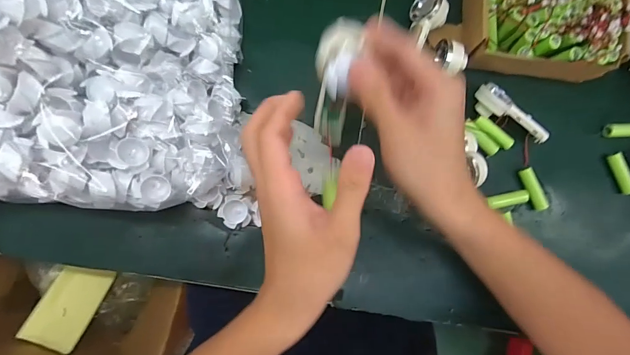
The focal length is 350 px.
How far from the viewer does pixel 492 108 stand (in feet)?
1.218

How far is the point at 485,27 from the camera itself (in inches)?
13.74

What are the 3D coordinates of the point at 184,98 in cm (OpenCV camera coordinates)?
(-11.6, -7.1, 32.7)

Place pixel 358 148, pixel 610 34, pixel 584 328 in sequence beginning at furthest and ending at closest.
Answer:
1. pixel 610 34
2. pixel 584 328
3. pixel 358 148

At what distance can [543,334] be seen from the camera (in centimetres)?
29.8

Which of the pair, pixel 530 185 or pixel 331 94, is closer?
pixel 331 94

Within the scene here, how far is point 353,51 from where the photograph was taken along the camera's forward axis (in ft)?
0.792

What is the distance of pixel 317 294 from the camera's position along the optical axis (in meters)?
0.224

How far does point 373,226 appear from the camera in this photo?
0.376m

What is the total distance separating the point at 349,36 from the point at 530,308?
0.278 meters

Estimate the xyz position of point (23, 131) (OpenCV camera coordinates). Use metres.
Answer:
(-0.227, -0.035, 0.292)

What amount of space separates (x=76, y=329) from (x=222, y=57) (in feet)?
2.245

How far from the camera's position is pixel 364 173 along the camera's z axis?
224 mm

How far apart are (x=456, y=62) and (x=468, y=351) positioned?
1.066m

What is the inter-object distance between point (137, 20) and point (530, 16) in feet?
1.259

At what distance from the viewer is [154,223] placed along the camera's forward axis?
360 mm

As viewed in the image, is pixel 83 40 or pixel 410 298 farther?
pixel 410 298

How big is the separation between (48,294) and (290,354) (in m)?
0.540

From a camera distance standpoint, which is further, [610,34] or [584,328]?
[610,34]

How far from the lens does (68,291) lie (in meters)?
0.755

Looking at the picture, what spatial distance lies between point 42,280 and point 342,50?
0.857 m

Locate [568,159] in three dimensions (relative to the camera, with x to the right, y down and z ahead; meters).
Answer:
(0.310, -0.022, 0.407)

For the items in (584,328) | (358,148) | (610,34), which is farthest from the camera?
(610,34)
